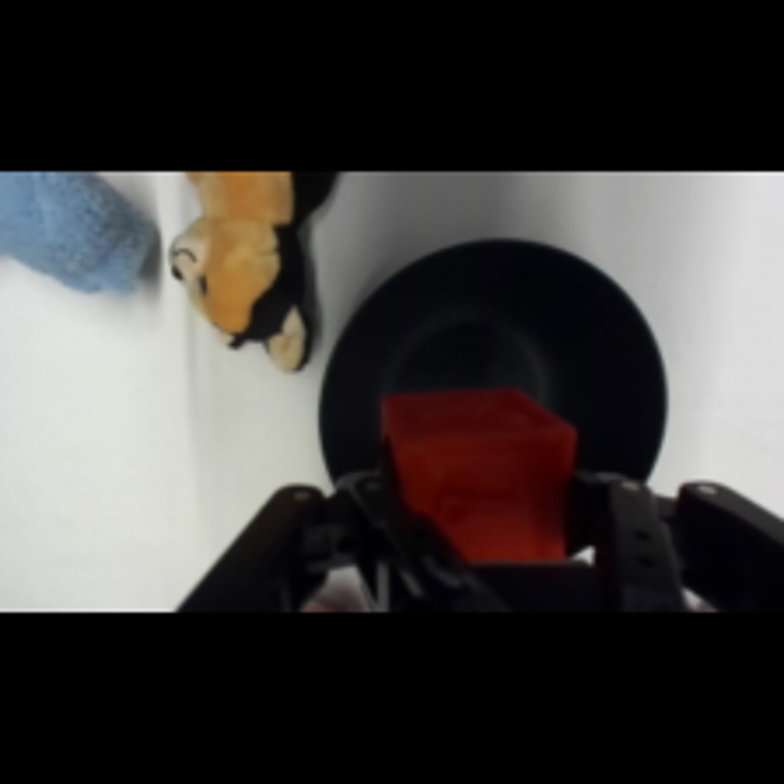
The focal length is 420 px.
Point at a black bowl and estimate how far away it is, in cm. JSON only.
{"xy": [544, 323], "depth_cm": 25.1}
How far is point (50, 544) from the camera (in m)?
0.290
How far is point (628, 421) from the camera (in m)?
0.232
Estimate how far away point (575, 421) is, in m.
0.259
